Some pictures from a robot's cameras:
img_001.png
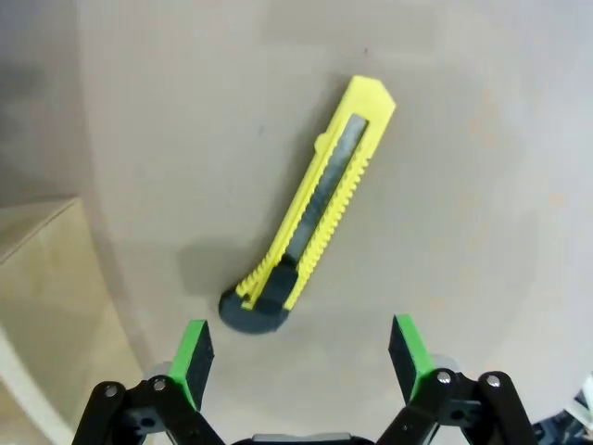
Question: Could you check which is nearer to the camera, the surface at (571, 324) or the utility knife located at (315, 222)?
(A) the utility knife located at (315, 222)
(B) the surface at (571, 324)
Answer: A

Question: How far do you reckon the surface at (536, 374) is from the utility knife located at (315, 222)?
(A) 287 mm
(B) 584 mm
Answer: A

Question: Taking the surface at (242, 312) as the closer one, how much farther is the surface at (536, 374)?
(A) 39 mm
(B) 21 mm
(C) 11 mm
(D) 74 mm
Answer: D

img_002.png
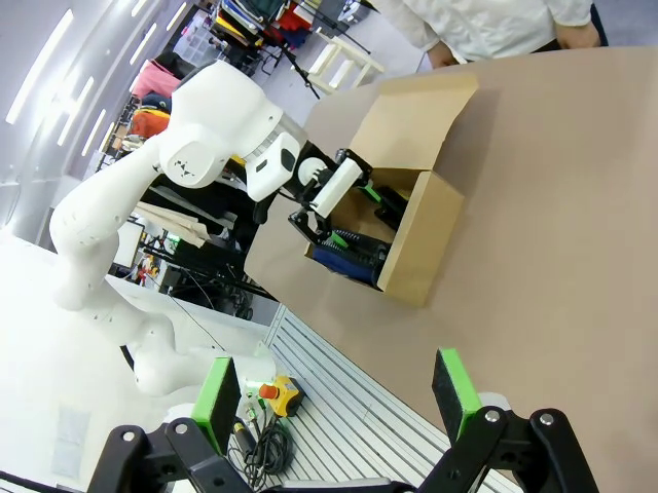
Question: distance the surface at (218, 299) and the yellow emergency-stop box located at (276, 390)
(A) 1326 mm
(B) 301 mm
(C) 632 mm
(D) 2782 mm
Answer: D

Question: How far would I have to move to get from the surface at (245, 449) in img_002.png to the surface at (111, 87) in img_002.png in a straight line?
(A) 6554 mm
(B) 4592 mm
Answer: A

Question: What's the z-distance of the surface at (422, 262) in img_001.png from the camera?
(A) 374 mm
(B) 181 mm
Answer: B

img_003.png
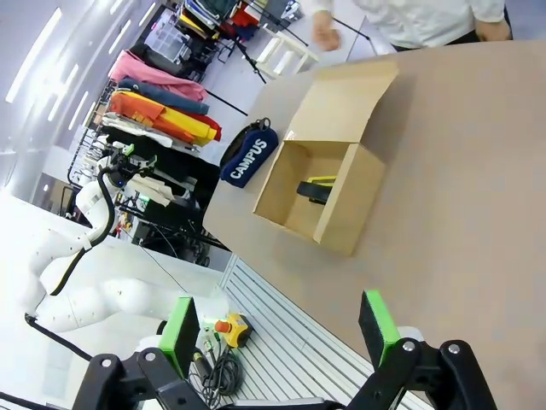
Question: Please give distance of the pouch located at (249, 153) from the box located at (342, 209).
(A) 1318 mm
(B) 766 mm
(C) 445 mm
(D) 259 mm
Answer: C

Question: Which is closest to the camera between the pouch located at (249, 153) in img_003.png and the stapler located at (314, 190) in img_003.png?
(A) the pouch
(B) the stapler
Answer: B

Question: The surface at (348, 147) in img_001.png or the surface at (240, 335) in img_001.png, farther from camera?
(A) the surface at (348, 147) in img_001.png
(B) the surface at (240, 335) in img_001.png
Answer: B

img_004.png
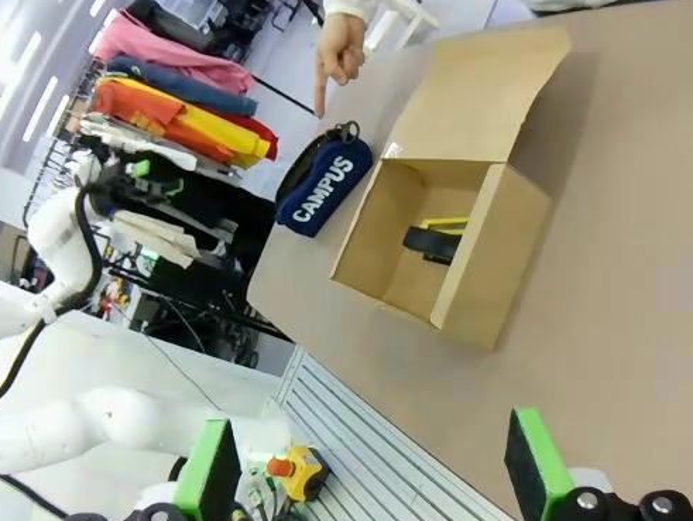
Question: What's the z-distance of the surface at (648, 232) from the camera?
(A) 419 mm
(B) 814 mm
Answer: A

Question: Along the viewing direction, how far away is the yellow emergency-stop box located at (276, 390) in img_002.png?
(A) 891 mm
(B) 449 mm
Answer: A

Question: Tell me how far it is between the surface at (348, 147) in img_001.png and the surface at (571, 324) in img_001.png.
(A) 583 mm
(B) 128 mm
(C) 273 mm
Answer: C

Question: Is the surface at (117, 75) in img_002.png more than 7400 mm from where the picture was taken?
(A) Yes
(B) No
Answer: B

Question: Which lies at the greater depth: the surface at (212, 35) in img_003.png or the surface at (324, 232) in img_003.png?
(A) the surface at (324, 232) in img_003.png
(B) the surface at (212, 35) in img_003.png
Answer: B

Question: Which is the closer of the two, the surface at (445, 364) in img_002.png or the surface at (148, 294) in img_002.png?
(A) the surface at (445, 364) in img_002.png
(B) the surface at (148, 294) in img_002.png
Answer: A

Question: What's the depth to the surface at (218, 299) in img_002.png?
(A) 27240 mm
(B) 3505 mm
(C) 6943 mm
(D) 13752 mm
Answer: B

